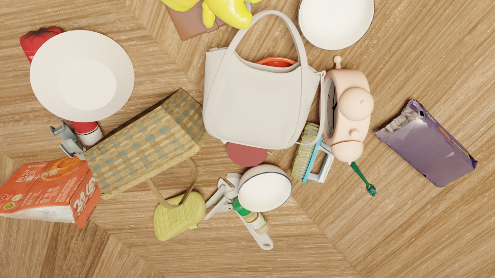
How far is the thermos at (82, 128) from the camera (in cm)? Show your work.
Edge pixels: (38, 29), (94, 143)
Actual size across the line of sight ≈ 24.4 cm
Apparent size = √((94 − 38)² + (143 − 29)²) = 127 px
Focal length ≈ 350 px
Depth = focal length × actual size ÷ apparent size = 350 × 24.4 ÷ 127 = 67.2 cm
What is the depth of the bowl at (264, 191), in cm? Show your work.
Edge pixels: (238, 188), (292, 188)
Actual size across the line of sight ≈ 11.7 cm
Apparent size = 292 − 238 = 54 px
Depth = focal length × actual size ÷ apparent size = 350 × 11.7 ÷ 54 = 75.8 cm
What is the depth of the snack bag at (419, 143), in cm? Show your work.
Edge pixels: (396, 116), (457, 178)
Actual size across the line of sight ≈ 16.9 cm
Apparent size = √((457 − 396)² + (178 − 116)²) = 87 px
Depth = focal length × actual size ÷ apparent size = 350 × 16.9 ÷ 87 = 68.0 cm
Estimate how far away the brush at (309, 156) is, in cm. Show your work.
Edge pixels: (319, 125), (300, 180)
Actual size across the line of sight ≈ 11.9 cm
Apparent size = √((319 − 300)² + (180 − 125)²) = 58 px
Depth = focal length × actual size ÷ apparent size = 350 × 11.9 ÷ 58 = 71.8 cm
